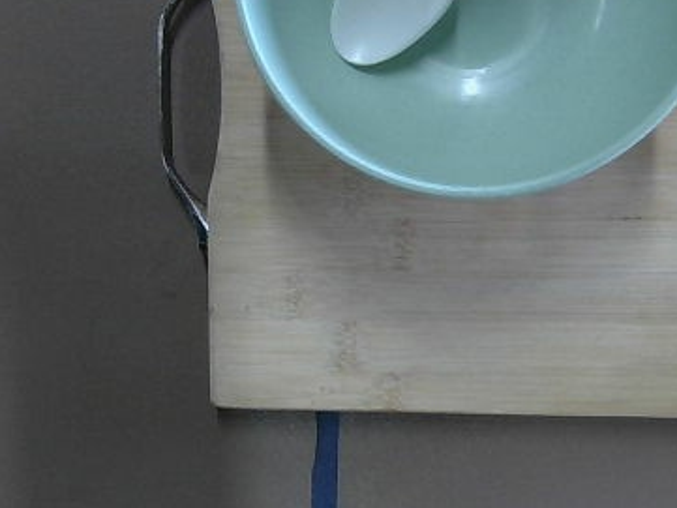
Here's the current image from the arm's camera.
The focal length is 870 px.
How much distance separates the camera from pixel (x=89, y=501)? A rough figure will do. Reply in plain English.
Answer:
Seen from the camera, pixel (x=89, y=501) lies at a depth of 343 mm.
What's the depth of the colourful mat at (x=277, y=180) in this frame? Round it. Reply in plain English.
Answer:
The camera can't see the colourful mat from here.
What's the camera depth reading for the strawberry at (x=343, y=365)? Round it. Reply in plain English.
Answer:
I don't see a strawberry.
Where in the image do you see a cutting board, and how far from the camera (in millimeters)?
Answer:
(x=477, y=321), 317 mm
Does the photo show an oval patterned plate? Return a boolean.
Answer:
false
